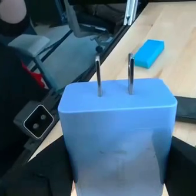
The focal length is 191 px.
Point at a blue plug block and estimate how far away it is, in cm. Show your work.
Pixel: (114, 135)
Edge pixels: (65, 141), (171, 137)
Size in pixels = sqrt((171 - 65)^2 + (141 - 137)^2) = 106 px
True size: about 4.5 cm
Distance from the camera = focal length * true size / size in pixels = 191 * 4.5 / 106 = 8.1 cm
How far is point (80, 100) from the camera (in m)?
0.080
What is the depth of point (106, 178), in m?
0.091
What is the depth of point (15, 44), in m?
0.757
